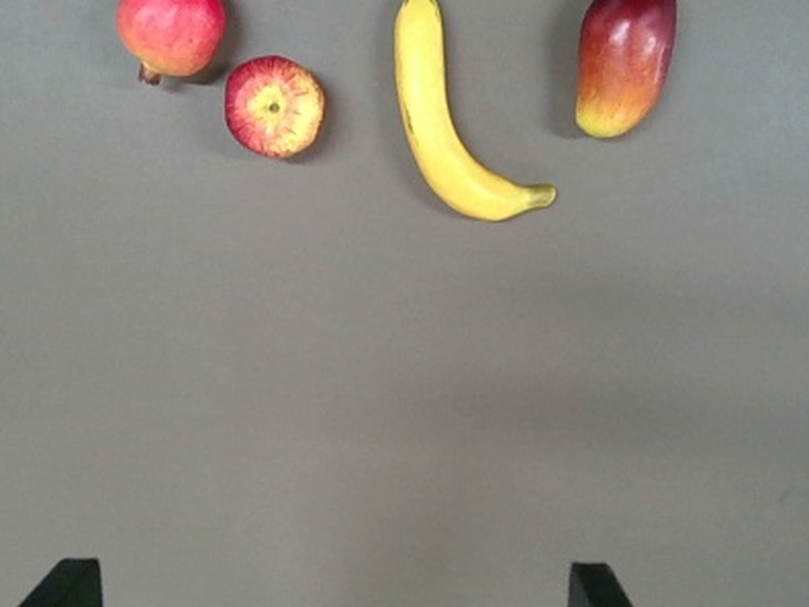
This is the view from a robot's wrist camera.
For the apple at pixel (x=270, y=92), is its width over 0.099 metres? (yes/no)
No.
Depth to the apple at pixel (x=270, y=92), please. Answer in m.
About 0.560 metres.
